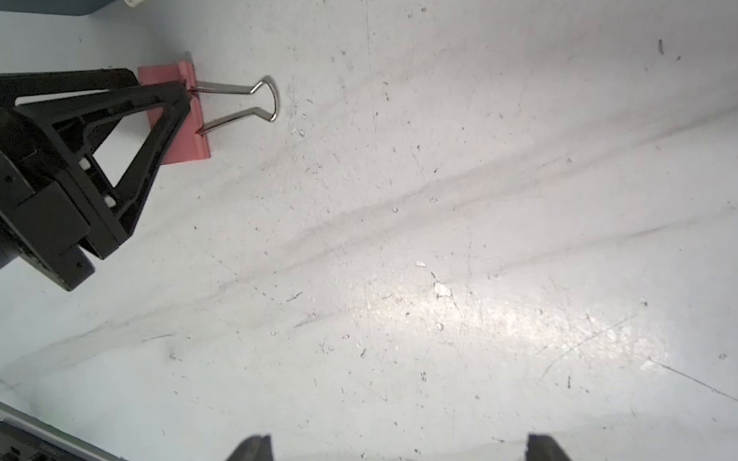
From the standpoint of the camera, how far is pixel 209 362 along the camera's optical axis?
1.005 ft

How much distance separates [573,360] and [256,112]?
0.191 meters

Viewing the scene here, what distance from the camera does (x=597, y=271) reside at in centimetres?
17.5

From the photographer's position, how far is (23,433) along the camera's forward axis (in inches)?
17.99

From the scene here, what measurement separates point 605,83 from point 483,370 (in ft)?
0.425

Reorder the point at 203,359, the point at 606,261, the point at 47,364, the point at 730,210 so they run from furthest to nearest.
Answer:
the point at 47,364 > the point at 203,359 > the point at 606,261 > the point at 730,210

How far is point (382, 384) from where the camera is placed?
0.795 ft

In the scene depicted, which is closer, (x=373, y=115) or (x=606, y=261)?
(x=606, y=261)

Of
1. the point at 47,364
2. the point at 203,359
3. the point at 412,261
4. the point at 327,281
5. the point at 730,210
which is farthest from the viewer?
the point at 47,364

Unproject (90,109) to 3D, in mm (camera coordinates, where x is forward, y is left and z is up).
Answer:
(191, 114, 47)

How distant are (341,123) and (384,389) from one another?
132mm

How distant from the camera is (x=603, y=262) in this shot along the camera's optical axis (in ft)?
0.566

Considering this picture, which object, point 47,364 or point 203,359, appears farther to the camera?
point 47,364

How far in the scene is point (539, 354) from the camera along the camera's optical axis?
196 mm

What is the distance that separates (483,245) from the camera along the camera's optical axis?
0.640ft

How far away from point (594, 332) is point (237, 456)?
5.92 inches

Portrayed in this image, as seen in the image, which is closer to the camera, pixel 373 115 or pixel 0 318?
pixel 373 115

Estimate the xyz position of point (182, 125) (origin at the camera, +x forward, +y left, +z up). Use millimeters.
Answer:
(246, 100, 53)

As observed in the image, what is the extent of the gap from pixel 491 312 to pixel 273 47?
160 millimetres

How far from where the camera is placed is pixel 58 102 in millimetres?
186

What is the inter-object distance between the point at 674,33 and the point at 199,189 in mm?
246

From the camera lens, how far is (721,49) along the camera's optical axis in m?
0.138

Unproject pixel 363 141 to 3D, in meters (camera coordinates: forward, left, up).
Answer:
(0.211, 0.002, 0.040)
